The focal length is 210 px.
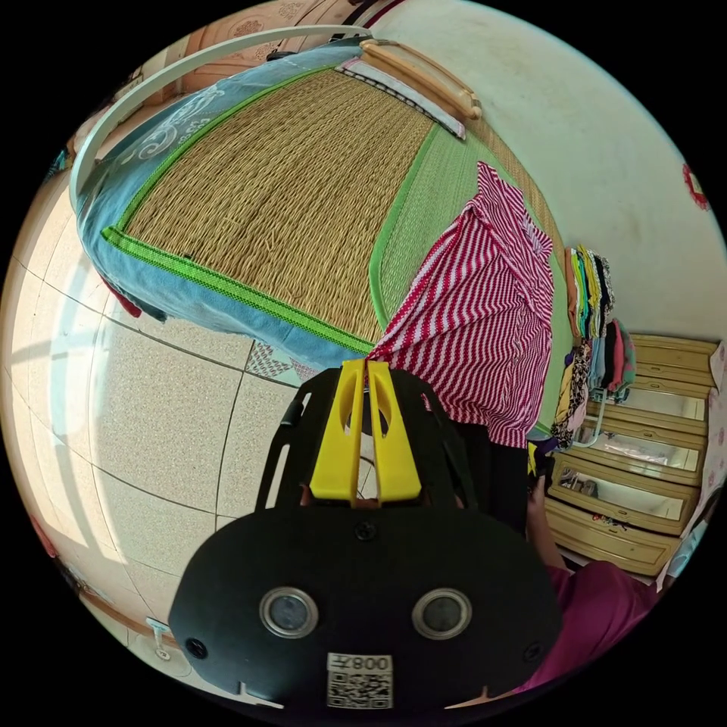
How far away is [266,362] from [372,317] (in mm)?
720

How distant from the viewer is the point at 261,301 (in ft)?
0.705

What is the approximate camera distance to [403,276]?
30.4 centimetres

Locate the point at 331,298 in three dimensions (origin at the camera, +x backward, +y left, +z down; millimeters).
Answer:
(-257, 45, -90)

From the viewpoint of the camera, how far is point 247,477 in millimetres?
850

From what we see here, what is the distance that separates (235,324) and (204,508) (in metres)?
1.061

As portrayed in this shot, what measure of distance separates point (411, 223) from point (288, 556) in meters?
0.411

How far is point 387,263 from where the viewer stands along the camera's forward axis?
0.289 m

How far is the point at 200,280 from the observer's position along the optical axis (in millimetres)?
177

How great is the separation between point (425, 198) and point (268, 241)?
1.020 feet

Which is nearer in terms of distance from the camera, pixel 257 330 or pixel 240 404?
pixel 257 330

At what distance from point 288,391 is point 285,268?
761 millimetres

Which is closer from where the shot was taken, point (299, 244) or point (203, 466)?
point (299, 244)

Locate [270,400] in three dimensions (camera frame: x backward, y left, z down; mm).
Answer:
(-878, 426, 132)

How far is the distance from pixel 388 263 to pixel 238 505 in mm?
1199

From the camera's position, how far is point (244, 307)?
8.56 inches

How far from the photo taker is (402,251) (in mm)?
302

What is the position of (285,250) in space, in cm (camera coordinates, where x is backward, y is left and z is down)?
(-22.2, 9.9, -14.5)

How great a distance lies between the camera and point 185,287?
0.186m

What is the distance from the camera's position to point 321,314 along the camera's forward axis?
0.252 meters

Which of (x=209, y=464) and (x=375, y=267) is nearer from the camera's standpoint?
(x=375, y=267)
